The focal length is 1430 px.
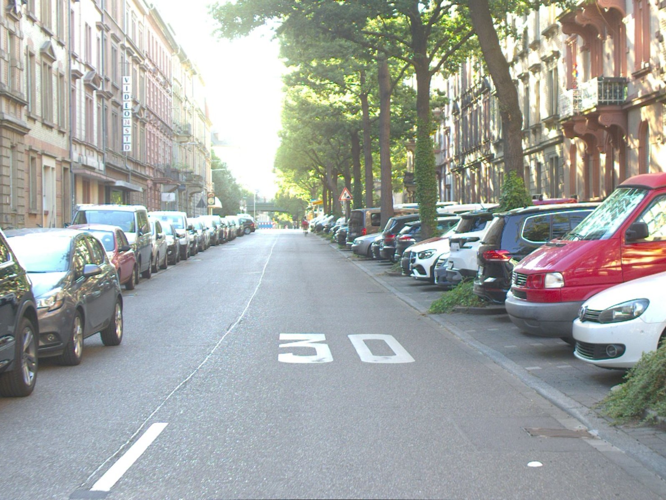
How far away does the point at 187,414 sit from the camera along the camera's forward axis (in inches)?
455

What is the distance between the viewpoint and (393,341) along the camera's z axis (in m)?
18.5

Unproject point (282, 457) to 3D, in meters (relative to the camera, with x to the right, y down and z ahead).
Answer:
(-0.34, 1.38, 9.54)

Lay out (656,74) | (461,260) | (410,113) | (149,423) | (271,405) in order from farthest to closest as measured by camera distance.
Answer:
(410,113) > (656,74) > (461,260) > (271,405) > (149,423)

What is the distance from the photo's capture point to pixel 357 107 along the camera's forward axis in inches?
2657

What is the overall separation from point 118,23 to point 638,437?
65.0 meters

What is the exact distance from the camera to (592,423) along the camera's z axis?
10.9 meters

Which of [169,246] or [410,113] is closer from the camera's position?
[169,246]

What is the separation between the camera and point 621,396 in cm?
1147

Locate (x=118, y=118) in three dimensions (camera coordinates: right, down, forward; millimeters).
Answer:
(-11024, -6704, 73206)

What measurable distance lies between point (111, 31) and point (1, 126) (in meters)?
27.2

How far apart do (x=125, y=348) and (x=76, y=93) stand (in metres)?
42.8

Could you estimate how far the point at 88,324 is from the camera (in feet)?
50.7

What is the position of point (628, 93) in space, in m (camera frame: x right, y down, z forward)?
(9.18, -4.81, 44.34)

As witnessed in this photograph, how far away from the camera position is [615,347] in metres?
12.6

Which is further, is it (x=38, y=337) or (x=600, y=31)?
(x=600, y=31)

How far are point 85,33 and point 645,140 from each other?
28.2 meters

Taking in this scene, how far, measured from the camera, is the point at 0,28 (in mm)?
44302

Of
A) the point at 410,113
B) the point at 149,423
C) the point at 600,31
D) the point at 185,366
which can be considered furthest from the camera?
the point at 410,113

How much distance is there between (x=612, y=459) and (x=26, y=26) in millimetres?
41048

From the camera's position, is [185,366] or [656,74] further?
[656,74]

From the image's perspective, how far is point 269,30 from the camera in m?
35.6

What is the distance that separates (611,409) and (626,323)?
5.61ft
